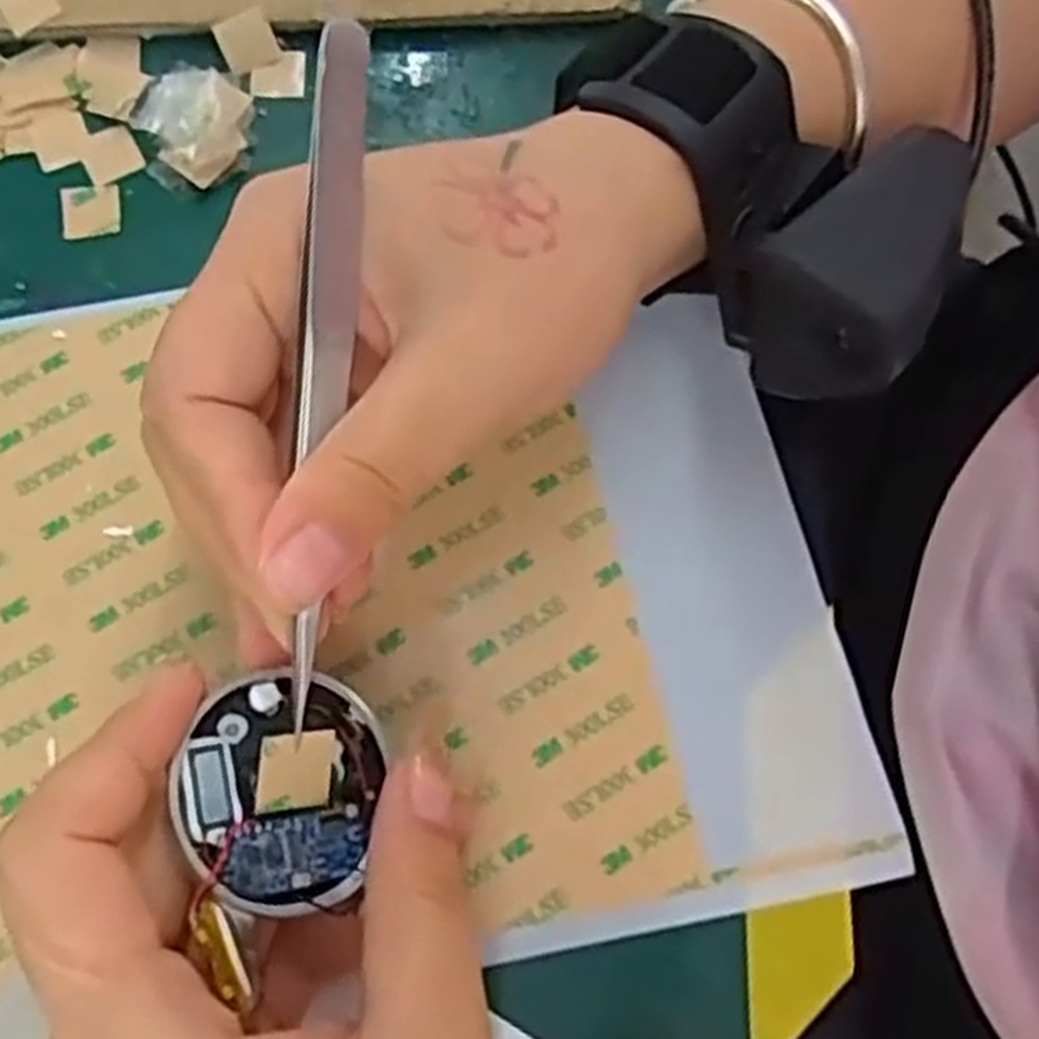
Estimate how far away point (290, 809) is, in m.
0.201
